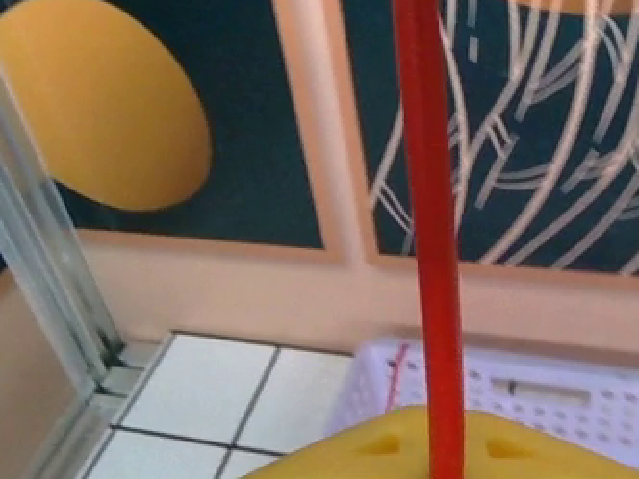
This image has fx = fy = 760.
From the camera, how far is point (524, 468) (centimeters)? Reply in plain English.
Answer:
Along the camera's viewing axis, point (524, 468) is 7.5 centimetres out.
Looking at this photo, would you say point (545, 376) is nearer to the camera than point (251, 466)? Reply YES or NO.
Answer:
YES.
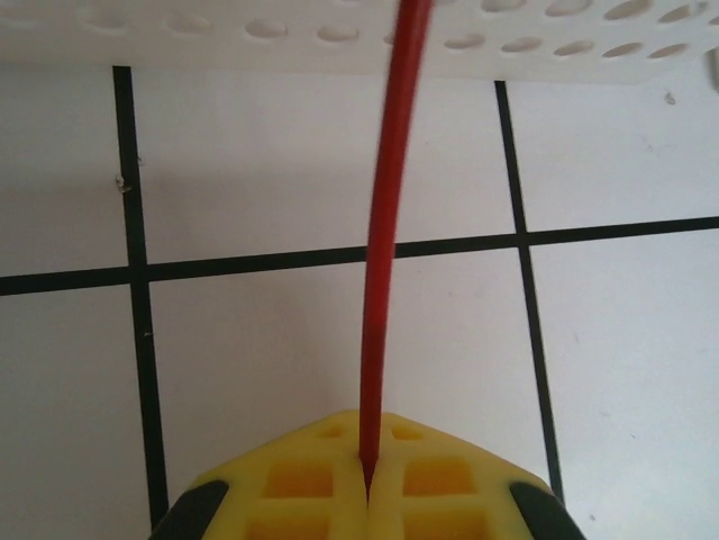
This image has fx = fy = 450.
From the camera, how far is point (521, 104) (centimeters)? Reply in plain English.
Answer:
Along the camera's viewing axis, point (521, 104) is 12.9 centimetres out.
Looking at this photo, would you say point (556, 476) is nearer to the camera than point (470, 486)? Reply YES or NO.
Answer:
NO.
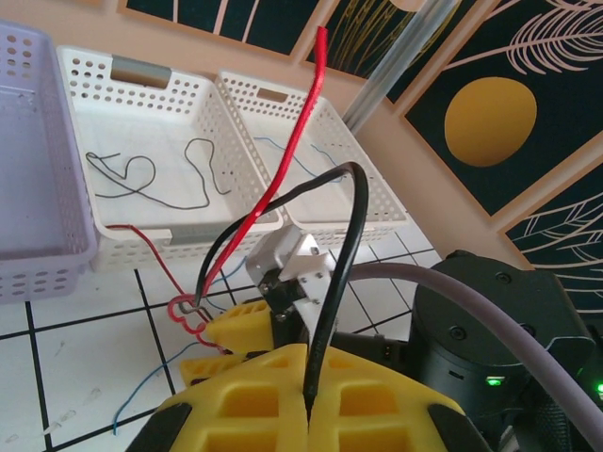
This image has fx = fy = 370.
From the camera, how far is point (392, 212) (centimeters)? Reply in plain English.
Answer:
Along the camera's viewing axis, point (392, 212) is 65.1 centimetres out.
Looking at this photo, would you say point (69, 184) is nearer to the camera than point (308, 358)? Reply YES or NO.
Answer:
NO.
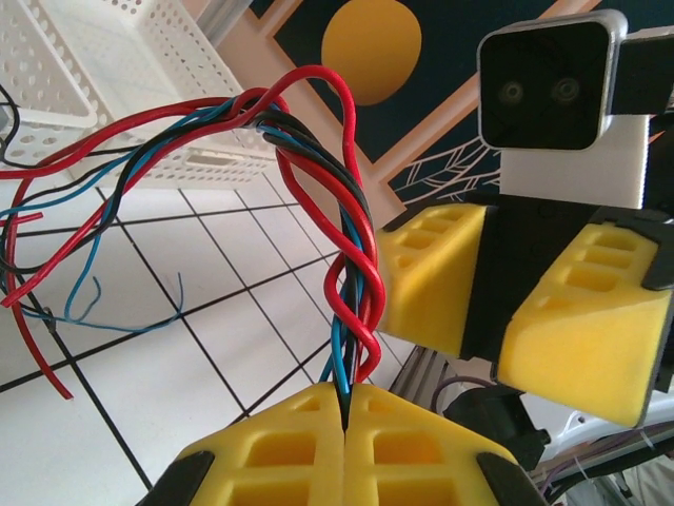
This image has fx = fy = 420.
From the camera, how far is point (36, 105) (centimeters)? Reply in plain English.
Answer:
Along the camera's viewing axis, point (36, 105) is 31.9 centimetres out.
Looking at this photo, would you say point (582, 195) is nearer to the camera than point (294, 342)? Reply YES or NO.
Answer:
YES.
